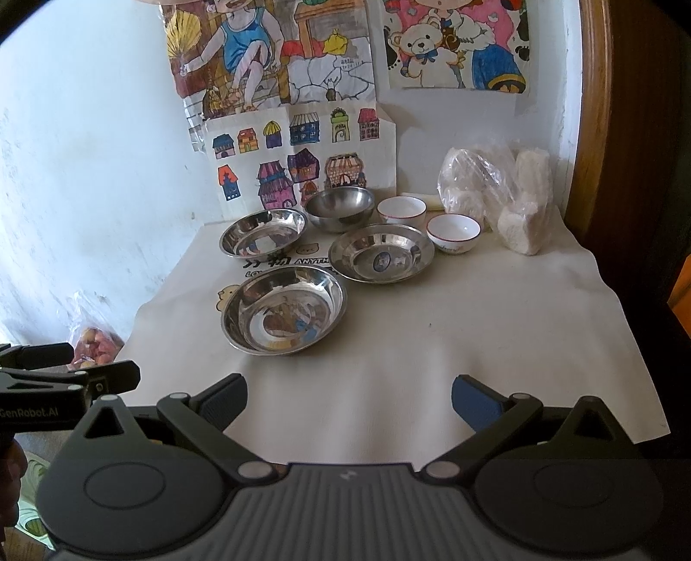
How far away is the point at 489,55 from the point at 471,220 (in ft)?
1.018

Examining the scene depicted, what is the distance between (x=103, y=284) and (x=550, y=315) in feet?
4.089

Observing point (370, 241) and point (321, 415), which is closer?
point (321, 415)

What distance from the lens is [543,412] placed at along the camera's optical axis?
0.075 metres

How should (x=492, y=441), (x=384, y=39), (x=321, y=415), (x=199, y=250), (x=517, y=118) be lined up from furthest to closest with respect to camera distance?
(x=199, y=250) → (x=517, y=118) → (x=384, y=39) → (x=321, y=415) → (x=492, y=441)

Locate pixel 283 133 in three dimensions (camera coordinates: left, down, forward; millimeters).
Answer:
(124, -319, 540)

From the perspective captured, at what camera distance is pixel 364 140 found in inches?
21.42

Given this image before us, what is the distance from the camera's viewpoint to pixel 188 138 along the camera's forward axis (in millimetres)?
546

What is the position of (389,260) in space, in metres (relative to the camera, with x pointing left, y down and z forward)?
(-0.064, -0.064, 0.506)

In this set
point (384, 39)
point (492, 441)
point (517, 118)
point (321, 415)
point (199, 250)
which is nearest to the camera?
point (492, 441)

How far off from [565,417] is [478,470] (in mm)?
38

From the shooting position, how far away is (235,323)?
424 mm

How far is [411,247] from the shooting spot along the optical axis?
1.670 feet

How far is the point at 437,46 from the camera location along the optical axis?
0.401 metres

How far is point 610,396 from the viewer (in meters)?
0.276

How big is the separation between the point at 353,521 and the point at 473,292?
17.13 inches

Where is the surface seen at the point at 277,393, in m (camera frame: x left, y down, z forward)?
(0.085, 0.111, 0.362)

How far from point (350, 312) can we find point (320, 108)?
0.375 m

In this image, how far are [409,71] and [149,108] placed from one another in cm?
52.8

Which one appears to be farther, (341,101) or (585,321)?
(341,101)

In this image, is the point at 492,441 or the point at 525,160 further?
the point at 525,160

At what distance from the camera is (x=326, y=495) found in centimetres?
4.9

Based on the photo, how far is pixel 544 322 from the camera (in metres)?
0.376
